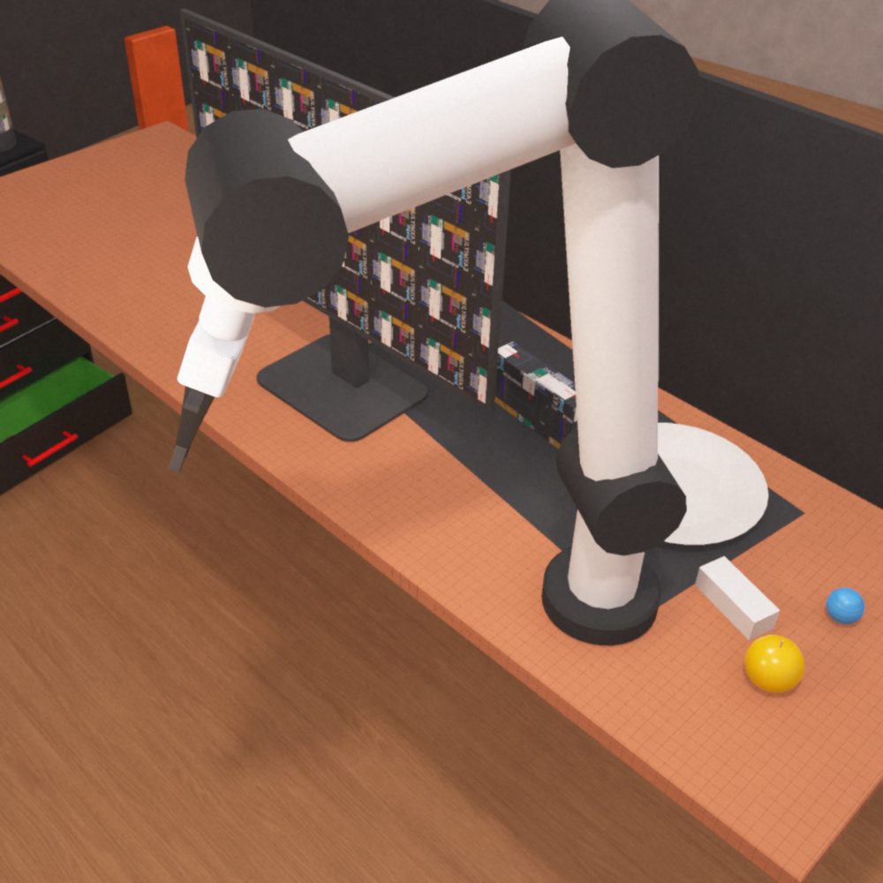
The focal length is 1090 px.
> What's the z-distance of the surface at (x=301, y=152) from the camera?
Roughly 0.79 m.
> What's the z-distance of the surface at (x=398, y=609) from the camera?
Roughly 2.27 m.
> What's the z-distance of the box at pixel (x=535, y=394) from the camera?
Roughly 1.52 m.
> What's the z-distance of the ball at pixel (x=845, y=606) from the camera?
Roughly 1.27 m.
